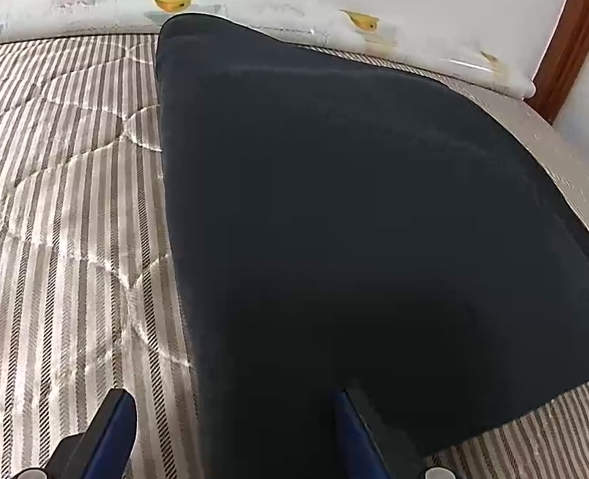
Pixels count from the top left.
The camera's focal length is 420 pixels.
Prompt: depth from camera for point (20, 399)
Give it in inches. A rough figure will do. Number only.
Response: 5

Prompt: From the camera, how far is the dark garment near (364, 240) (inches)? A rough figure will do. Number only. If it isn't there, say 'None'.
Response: 7

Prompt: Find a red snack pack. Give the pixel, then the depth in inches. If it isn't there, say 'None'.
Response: None

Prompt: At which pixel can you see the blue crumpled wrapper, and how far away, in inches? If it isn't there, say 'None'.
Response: None

